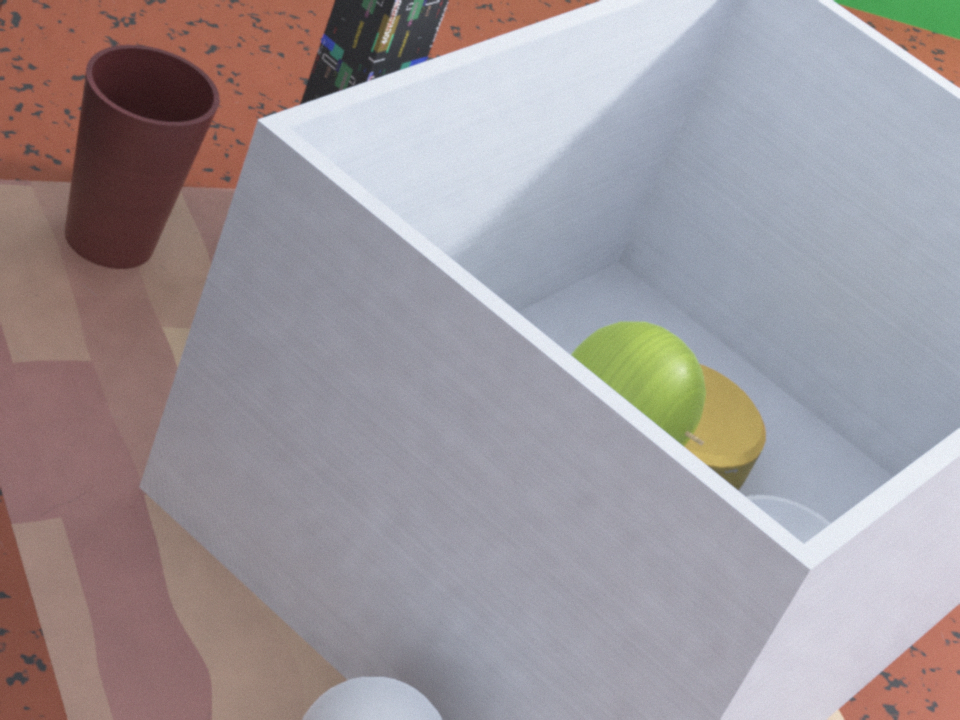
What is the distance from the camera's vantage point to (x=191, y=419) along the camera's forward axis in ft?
3.311

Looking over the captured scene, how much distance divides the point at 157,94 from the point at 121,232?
0.077m

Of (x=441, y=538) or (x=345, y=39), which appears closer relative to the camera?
(x=441, y=538)

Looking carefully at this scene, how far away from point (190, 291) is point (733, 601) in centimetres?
43.9

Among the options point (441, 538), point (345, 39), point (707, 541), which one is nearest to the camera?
point (707, 541)

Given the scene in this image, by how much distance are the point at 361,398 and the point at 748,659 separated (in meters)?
0.204

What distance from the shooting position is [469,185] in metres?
1.096

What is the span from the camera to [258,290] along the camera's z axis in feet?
3.125

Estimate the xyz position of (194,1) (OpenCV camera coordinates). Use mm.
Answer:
(-183, -230, 1400)

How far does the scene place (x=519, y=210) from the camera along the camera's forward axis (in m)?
1.164

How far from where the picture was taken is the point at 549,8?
1.548m

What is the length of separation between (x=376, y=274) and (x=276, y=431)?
10.9 centimetres

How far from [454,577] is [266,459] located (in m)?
0.111

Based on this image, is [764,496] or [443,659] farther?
[764,496]

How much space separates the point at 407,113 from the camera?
3.270ft

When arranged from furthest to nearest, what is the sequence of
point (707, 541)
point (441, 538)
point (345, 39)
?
point (345, 39) → point (441, 538) → point (707, 541)

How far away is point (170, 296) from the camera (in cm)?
116.7

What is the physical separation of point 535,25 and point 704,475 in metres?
0.310

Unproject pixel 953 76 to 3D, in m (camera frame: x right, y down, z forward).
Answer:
(0.364, -0.218, 1.678)

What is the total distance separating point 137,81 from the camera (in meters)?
1.157

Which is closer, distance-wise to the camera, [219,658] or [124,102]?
[219,658]

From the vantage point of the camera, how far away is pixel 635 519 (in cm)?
85.9

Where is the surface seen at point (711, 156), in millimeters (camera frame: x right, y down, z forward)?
(133, -117, 1259)
